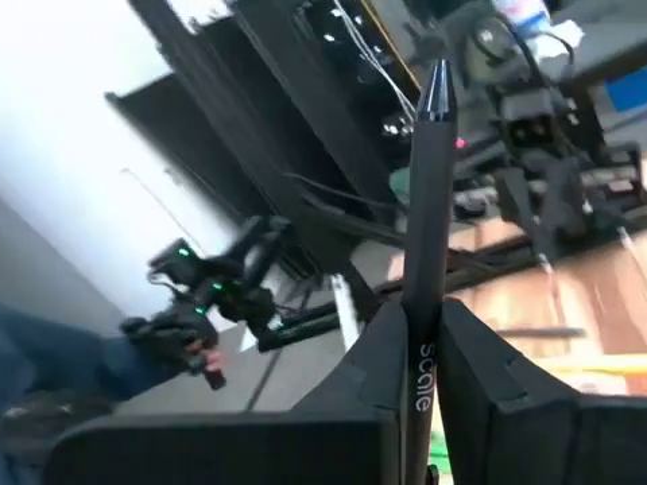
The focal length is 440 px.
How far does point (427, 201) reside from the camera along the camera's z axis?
9.1cm

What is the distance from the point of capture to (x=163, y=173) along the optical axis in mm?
3004

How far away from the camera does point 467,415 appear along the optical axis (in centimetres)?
6.8

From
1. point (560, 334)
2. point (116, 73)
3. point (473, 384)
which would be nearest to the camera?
point (473, 384)

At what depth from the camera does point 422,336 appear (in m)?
0.094

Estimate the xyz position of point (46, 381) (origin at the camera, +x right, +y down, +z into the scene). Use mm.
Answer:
(-389, 198, 660)

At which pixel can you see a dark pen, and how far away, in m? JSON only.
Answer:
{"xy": [423, 256], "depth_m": 0.094}

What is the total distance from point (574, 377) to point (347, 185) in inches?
94.32

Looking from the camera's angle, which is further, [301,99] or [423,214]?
[301,99]

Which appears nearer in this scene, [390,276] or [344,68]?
[390,276]

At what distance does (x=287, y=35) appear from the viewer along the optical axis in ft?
8.961

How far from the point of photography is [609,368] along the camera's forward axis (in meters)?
0.412

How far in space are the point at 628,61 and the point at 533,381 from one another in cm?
90.4

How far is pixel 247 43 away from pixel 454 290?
2.326 m

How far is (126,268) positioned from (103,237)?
0.835ft

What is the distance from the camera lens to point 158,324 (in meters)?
0.704

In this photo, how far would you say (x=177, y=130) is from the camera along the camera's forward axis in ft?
9.699

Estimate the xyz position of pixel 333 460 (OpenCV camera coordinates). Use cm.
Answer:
(0.1, 1.8, 3.5)
